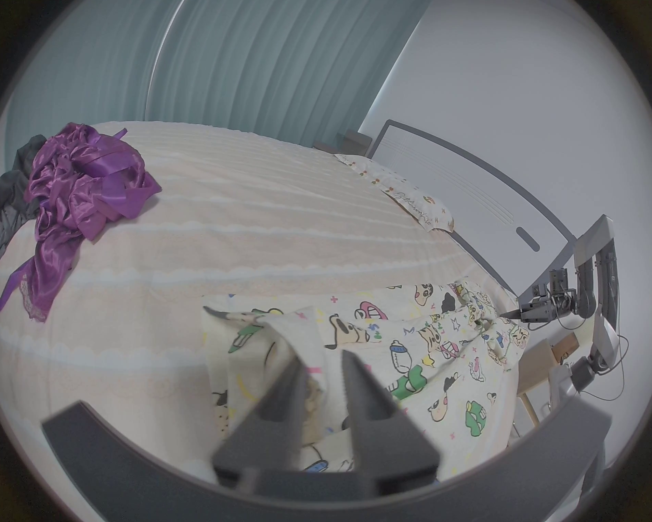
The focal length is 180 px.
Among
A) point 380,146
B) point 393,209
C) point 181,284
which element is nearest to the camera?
point 181,284

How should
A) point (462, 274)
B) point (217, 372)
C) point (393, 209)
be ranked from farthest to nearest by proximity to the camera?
point (393, 209) > point (462, 274) > point (217, 372)

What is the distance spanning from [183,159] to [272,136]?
1.111 meters

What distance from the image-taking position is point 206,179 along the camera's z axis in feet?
0.894

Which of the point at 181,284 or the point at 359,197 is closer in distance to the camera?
the point at 181,284

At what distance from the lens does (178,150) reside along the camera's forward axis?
0.327 metres

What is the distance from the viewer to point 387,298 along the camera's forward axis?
0.224m

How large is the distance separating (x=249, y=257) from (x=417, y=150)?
1330 mm

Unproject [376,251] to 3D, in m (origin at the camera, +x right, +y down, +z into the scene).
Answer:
(0.095, -0.018, 0.324)

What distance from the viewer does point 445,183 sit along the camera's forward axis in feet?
2.971

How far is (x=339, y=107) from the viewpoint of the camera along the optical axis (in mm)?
1244

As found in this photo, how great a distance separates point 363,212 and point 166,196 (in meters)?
0.425

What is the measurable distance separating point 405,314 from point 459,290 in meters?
0.220

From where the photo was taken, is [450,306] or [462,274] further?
[462,274]

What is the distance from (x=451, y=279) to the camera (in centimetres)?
39.8

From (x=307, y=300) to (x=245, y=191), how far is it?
24.2cm

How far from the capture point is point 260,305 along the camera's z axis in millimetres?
145

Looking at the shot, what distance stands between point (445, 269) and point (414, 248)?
0.114 metres

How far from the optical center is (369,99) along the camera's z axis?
48.52 inches

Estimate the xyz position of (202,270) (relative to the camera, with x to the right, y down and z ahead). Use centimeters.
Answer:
(-12.0, 0.9, 15.0)

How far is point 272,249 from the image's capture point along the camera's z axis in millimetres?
212

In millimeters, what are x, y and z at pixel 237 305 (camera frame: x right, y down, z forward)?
(-70, 35, 129)

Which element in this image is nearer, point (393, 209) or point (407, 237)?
point (407, 237)
